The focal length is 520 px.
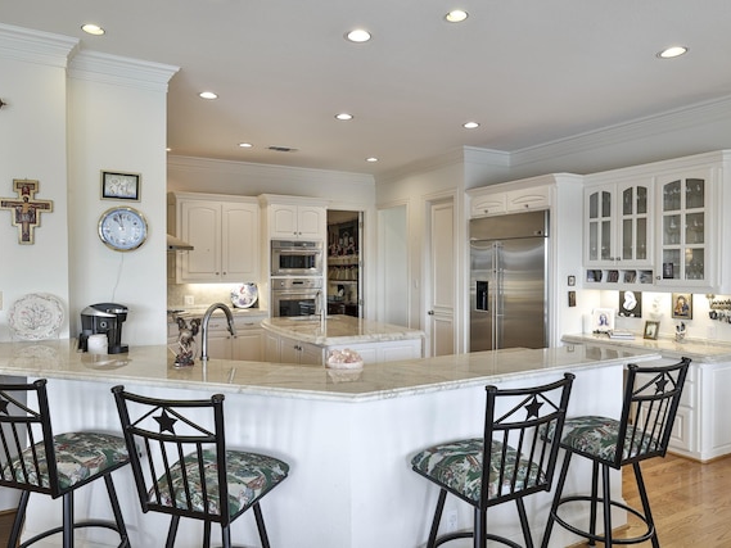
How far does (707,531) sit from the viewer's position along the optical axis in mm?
2772

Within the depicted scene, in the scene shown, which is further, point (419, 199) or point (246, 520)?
point (419, 199)

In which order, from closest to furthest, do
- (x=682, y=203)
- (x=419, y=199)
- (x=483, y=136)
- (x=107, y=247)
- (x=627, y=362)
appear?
(x=627, y=362) → (x=107, y=247) → (x=682, y=203) → (x=483, y=136) → (x=419, y=199)

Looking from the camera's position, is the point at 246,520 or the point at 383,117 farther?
the point at 383,117

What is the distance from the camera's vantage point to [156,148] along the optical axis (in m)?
3.28

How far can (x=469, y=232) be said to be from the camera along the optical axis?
5.66 m

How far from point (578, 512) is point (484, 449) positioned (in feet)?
4.22

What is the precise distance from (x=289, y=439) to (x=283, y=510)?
303 millimetres

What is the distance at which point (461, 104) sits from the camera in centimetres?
408

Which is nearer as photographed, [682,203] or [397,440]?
[397,440]

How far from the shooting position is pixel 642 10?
2.59 meters

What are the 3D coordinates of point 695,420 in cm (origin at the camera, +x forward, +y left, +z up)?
(381, -240, -106)

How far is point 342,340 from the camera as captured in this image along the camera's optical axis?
3.78 meters

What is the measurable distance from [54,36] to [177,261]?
3339 millimetres

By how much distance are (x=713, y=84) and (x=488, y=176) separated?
2.42 metres

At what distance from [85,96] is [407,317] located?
4.55m

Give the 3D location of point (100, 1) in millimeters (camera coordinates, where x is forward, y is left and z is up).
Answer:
(2491, 1264, 1301)

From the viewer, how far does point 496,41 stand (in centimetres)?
293

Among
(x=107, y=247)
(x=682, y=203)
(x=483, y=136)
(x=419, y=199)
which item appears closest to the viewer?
(x=107, y=247)

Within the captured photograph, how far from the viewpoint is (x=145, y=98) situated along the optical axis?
10.7ft

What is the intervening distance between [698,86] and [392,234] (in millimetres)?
4238

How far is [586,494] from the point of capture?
108 inches

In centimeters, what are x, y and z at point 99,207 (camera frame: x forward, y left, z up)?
(314, 160, 40)
